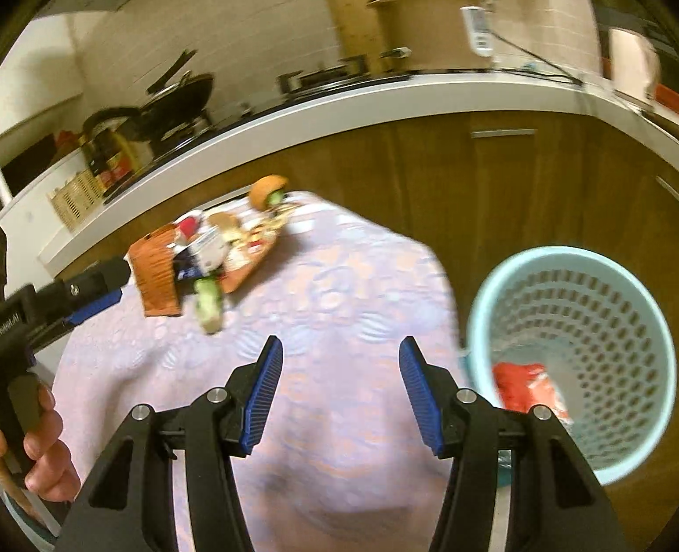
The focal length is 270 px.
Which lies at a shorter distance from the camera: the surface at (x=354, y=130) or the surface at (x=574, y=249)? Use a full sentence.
Comparing the surface at (x=354, y=130) with the surface at (x=574, y=249), the nearer to the camera is the surface at (x=574, y=249).
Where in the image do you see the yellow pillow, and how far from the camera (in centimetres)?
No yellow pillow in view, so I can't say.
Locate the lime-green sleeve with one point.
I can't answer that: there isn't a lime-green sleeve in the photo.
